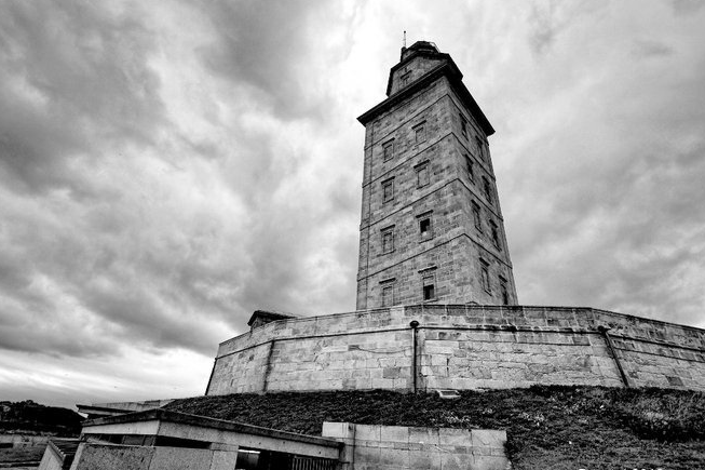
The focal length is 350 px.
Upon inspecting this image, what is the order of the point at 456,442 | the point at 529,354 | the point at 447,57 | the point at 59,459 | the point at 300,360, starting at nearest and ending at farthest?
the point at 59,459, the point at 456,442, the point at 529,354, the point at 300,360, the point at 447,57

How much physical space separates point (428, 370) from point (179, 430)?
9495mm

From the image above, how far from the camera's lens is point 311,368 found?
15245mm

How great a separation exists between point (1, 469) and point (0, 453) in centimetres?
408

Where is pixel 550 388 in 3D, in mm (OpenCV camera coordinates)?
(6700, 5200, 12026)

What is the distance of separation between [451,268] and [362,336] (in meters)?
7.17

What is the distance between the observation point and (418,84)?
27.4 m

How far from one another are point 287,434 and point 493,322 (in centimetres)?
961

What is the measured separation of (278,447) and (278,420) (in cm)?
457

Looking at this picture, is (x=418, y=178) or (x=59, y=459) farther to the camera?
(x=418, y=178)

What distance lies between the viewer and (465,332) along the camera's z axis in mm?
14030

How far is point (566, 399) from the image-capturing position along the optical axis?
1110 cm

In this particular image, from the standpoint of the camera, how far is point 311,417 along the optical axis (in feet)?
37.5

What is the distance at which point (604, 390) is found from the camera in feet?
37.9

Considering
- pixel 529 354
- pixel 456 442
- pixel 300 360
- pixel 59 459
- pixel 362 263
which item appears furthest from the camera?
pixel 362 263

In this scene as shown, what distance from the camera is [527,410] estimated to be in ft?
34.1

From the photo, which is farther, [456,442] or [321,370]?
[321,370]

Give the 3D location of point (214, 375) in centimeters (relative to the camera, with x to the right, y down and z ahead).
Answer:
(-805, 817, 2037)

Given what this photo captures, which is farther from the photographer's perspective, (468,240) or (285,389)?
(468,240)

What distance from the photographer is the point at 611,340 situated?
1324cm

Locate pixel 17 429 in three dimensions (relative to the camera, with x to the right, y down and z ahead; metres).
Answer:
(-13.59, 7.89, 14.09)

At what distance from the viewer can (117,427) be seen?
22.2ft

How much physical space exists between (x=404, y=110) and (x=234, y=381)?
22663 millimetres
